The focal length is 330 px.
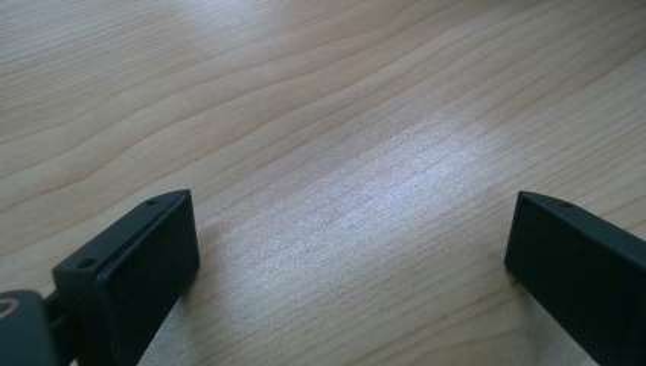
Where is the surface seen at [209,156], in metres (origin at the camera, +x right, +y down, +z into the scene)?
(-0.039, -0.009, 0.114)

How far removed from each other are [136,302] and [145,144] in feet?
0.235

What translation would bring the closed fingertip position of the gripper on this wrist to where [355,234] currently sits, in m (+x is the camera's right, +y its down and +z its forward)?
(0.000, 0.009, -0.011)

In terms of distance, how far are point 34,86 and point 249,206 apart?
10.3cm

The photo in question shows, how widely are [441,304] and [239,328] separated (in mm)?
56

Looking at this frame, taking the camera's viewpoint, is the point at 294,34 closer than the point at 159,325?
No

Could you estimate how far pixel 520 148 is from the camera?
0.380ft

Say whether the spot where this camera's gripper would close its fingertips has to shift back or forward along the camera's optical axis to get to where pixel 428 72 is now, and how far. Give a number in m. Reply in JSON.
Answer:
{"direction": "forward", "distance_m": 0.019}

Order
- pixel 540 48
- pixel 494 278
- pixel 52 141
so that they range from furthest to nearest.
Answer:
pixel 540 48 > pixel 52 141 > pixel 494 278

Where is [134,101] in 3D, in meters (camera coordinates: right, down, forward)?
(-0.071, -0.031, 0.125)

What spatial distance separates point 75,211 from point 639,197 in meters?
0.183

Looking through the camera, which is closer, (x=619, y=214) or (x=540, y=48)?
(x=619, y=214)

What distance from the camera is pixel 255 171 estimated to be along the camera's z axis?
0.112 meters

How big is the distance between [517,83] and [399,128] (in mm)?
54

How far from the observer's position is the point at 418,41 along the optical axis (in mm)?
139

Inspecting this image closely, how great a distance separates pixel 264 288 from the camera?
9.5 cm

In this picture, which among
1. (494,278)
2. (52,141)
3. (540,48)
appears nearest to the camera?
(494,278)

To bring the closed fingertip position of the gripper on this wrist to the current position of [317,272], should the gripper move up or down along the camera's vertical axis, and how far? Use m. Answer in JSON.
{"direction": "down", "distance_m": 0.020}

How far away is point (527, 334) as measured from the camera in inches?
3.52

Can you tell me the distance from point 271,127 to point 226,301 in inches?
2.38

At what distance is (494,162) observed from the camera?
0.113 metres

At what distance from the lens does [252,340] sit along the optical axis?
0.291ft

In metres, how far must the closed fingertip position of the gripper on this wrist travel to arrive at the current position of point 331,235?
0.016

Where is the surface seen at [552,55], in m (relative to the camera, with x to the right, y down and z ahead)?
(0.096, -0.053, 0.136)

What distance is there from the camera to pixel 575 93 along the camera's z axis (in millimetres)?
127

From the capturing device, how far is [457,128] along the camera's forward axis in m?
0.119

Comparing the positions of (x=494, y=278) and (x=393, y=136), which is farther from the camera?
(x=393, y=136)
